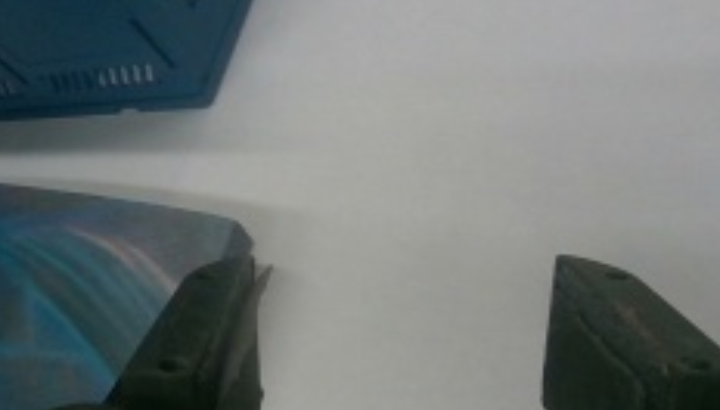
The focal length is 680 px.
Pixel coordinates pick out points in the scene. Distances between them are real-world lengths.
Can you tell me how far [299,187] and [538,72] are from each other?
0.279 feet

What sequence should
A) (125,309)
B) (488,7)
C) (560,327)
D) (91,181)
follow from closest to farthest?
(560,327)
(125,309)
(488,7)
(91,181)

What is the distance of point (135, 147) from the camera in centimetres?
27.4

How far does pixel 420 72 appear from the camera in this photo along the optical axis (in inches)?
9.23

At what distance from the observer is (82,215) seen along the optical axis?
0.212m

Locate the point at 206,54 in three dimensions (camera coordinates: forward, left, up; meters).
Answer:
(0.265, 0.060, 0.058)

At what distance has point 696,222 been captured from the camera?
174 millimetres

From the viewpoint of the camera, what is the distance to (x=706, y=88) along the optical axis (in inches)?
7.55

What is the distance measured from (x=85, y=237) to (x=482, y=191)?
0.123 meters

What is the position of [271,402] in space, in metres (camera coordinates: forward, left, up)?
(0.193, 0.026, -0.058)

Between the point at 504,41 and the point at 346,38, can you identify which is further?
the point at 346,38

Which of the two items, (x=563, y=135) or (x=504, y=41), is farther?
(x=504, y=41)

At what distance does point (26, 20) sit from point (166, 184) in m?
0.077

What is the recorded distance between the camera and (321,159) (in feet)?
0.763

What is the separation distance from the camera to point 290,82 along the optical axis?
0.843 ft

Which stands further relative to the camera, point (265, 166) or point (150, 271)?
point (265, 166)

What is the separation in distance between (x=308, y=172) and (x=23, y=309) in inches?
3.94

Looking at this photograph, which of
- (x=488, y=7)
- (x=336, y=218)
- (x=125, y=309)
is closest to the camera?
(x=125, y=309)

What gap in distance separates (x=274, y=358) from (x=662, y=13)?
6.15 inches

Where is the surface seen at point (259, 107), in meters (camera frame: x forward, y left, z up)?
(0.257, 0.038, 0.036)

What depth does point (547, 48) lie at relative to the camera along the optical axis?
0.721ft

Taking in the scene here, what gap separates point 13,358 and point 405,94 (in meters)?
0.149

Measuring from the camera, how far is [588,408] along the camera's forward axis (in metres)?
0.085
